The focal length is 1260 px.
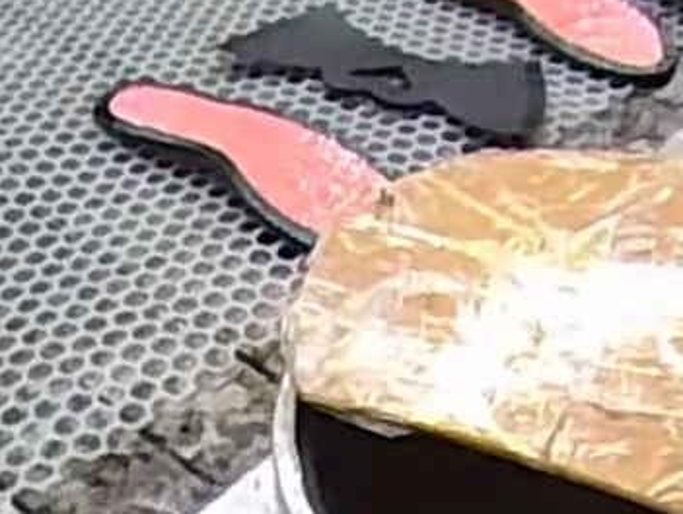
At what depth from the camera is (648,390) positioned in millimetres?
443

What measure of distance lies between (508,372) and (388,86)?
0.344 metres

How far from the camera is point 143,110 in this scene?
2.447 ft

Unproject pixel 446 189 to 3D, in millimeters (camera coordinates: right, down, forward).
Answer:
(45, -29, 539)

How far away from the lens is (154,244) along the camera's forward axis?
661 millimetres

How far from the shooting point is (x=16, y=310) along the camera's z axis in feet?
2.056

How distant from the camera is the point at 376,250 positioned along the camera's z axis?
50.9 cm

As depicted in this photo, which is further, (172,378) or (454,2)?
(454,2)

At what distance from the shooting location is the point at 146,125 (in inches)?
28.84

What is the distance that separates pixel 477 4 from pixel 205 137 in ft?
0.832

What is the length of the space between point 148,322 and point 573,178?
215 mm

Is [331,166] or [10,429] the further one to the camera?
[331,166]

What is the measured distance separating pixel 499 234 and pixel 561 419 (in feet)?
0.345

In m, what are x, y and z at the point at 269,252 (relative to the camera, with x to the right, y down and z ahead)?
(-0.037, -0.003, 0.652)

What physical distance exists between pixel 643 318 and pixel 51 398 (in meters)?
0.270

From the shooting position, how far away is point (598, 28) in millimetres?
812

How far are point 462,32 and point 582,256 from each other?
0.377 meters

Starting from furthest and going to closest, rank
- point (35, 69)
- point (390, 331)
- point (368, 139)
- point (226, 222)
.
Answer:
point (35, 69)
point (368, 139)
point (226, 222)
point (390, 331)

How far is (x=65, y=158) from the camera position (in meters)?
0.722

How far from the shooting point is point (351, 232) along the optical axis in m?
0.520

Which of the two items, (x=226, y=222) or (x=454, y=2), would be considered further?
(x=454, y=2)

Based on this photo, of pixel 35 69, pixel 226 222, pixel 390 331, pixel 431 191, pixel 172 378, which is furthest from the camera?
pixel 35 69

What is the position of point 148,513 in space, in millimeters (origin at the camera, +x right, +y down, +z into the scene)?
(-81, 108, 529)
